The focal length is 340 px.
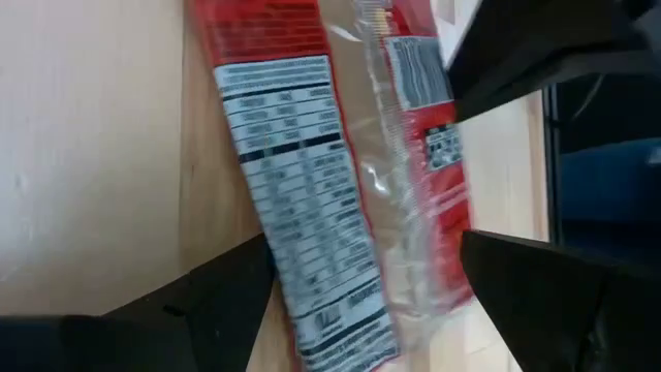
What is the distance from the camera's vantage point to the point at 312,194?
0.310 feet

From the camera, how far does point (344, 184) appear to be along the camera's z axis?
0.100 m

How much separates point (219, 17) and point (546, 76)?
0.118 meters

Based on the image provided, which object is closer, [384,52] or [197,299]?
[197,299]

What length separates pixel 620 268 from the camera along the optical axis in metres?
0.064

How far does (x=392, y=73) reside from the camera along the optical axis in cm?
10.8

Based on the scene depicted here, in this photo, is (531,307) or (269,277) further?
(269,277)

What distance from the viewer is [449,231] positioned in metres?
0.122

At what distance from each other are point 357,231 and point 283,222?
2.4cm

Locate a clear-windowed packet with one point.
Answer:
[414,155]

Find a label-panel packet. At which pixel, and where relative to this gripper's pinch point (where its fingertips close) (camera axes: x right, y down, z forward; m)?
[300,196], offset (-0.019, -0.017, -0.017)

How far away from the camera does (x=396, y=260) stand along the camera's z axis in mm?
109

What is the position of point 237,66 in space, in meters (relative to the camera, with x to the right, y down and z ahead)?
(-0.025, -0.031, 0.085)

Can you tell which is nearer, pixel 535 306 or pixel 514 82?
pixel 535 306

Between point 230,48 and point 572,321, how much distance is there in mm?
95

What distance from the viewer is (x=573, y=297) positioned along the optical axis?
60 millimetres

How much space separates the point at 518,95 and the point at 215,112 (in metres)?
0.117

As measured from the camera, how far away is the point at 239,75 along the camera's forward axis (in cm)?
8.5

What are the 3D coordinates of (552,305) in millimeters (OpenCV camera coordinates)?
(43, 23, 65)
